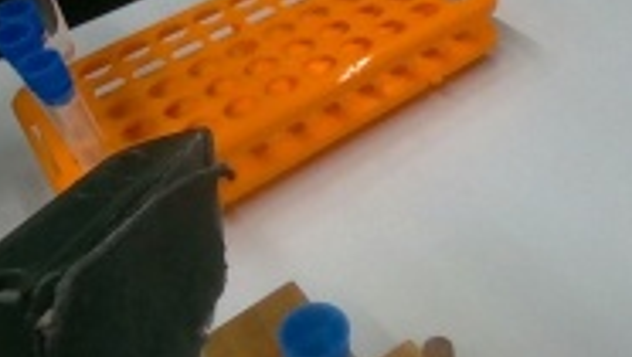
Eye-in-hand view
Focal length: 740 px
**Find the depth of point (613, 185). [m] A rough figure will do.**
0.34

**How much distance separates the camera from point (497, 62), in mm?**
424

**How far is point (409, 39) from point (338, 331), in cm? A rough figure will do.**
24

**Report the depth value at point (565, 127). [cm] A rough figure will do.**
37

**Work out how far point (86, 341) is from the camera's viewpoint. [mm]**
71

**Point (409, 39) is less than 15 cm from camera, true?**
no

